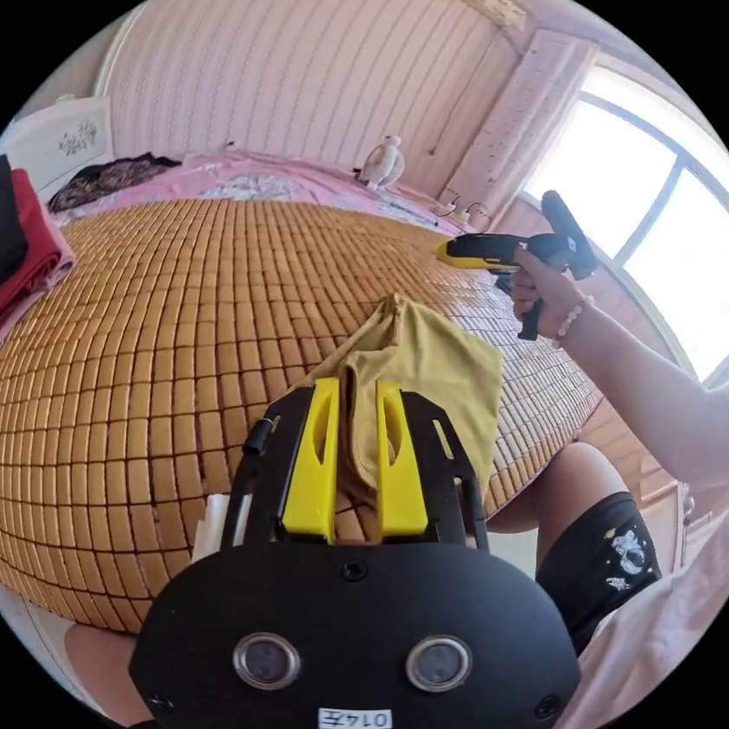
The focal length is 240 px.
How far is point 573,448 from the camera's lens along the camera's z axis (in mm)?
349

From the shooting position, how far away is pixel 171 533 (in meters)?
0.12

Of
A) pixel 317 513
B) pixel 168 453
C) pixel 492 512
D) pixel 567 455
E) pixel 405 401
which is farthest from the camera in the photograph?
pixel 567 455

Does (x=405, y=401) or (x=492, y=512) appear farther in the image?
(x=492, y=512)

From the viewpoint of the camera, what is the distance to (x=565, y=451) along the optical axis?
0.35 meters

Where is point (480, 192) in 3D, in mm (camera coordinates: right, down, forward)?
(880, -1330, 1475)

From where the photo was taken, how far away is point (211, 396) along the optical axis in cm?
20.3

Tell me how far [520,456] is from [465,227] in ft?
4.26

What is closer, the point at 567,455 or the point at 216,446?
the point at 216,446

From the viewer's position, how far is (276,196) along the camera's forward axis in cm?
60.7

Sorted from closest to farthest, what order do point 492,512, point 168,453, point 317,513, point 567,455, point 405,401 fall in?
1. point 317,513
2. point 405,401
3. point 168,453
4. point 492,512
5. point 567,455

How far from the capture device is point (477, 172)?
145.5 cm

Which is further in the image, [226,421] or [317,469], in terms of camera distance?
[226,421]

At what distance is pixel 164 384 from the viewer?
0.19 meters

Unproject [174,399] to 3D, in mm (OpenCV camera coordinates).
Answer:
(-179, 31, 187)

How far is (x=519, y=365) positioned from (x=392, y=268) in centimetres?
33.4

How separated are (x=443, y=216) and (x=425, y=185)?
3.156 ft

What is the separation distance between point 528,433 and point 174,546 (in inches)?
18.10

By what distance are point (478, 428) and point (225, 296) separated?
1.242 feet

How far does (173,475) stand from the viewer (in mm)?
149

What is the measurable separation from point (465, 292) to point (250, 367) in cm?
52.1

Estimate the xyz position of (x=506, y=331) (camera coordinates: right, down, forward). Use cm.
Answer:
(33.3, -8.1, 51.3)

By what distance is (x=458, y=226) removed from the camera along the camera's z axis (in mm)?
1107
